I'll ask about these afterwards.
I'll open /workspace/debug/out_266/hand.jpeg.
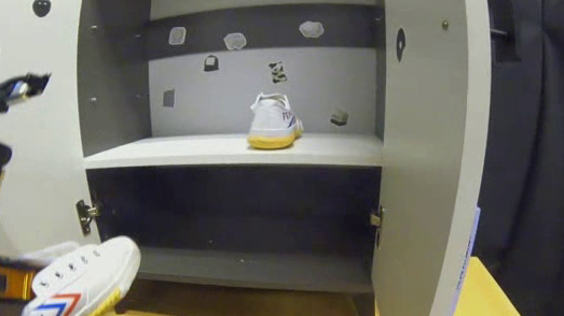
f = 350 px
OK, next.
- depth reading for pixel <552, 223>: 76 centimetres
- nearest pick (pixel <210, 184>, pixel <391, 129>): pixel <391, 129>
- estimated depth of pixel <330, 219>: 73 centimetres
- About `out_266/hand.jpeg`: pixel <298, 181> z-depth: 78 centimetres
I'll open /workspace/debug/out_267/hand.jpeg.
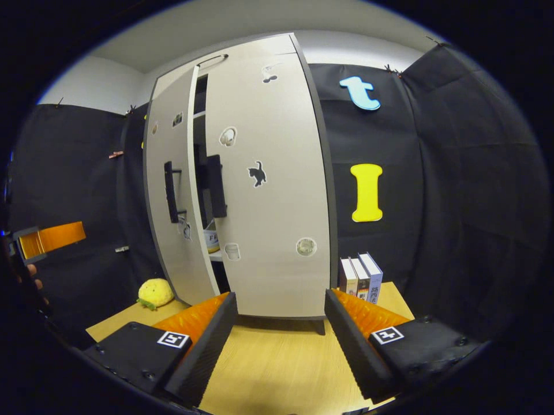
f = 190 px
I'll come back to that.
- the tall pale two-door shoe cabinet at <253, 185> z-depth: 37 centimetres
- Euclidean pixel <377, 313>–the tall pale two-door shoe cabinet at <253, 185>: 33 centimetres
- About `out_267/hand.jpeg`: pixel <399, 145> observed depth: 72 centimetres
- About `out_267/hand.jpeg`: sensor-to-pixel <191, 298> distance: 43 centimetres
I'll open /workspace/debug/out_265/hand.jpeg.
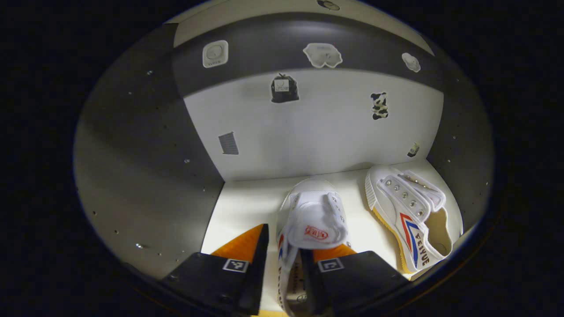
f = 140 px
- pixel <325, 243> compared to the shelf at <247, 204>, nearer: pixel <325, 243>
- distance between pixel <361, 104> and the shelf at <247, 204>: 25 centimetres
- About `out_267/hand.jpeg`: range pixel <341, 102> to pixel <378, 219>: 69 centimetres
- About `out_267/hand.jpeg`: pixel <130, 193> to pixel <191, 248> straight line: 93 centimetres
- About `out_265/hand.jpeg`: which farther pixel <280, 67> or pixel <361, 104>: pixel <361, 104>
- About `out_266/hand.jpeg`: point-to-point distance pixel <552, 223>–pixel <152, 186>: 111 centimetres
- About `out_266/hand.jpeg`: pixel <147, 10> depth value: 72 centimetres
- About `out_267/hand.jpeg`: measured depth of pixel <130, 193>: 86 centimetres
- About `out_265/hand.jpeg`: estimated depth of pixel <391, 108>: 16 centimetres
